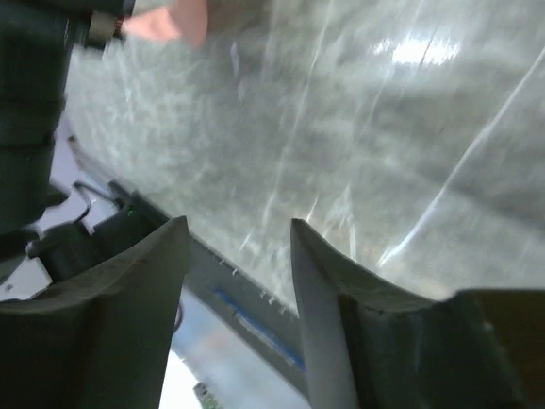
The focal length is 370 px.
How far is the pink strap seen at (191,28) beyond where the jaws currently end, along the gripper axis? (Unit: cm)
Answer:
12cm
teleop check: sideways distance from claw to the pink strap seen at (191,28)? (Unit: cm)
Answer:
3cm to the left
